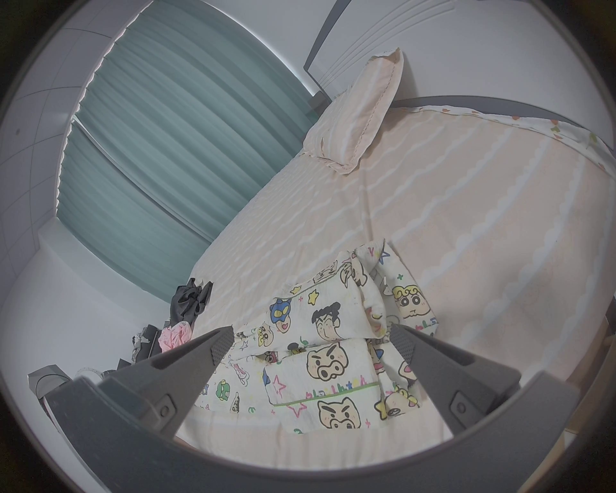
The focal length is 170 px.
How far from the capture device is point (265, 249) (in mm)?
494

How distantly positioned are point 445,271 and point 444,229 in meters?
0.061

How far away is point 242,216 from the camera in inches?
44.33

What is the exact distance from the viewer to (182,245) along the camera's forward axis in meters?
1.658

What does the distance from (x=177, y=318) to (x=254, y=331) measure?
0.679m

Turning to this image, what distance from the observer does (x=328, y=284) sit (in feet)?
0.756

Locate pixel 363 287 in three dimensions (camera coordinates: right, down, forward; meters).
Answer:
(0.062, 0.044, 0.174)

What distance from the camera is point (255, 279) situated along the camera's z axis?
0.435 m

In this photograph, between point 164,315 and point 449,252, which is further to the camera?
point 164,315

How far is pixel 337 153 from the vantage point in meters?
0.469

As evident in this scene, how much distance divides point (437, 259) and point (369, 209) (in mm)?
162

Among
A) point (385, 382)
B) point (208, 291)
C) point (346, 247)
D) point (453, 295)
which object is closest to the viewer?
point (385, 382)

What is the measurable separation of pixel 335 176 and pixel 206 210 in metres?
1.552

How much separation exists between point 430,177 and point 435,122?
0.770 feet

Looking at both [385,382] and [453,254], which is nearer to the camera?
[385,382]

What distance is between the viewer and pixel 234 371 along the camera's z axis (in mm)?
264

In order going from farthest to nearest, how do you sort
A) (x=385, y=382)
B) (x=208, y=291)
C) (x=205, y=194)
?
(x=205, y=194) > (x=208, y=291) > (x=385, y=382)

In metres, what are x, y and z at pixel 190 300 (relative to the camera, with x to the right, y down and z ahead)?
(-0.541, 0.248, 0.652)

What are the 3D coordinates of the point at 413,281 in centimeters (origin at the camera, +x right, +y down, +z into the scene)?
(12.1, 3.9, 17.0)

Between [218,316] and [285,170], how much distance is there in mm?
938

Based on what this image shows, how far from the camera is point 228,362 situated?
0.946 ft

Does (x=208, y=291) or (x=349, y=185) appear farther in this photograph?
(x=208, y=291)

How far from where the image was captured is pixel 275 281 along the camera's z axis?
361 millimetres
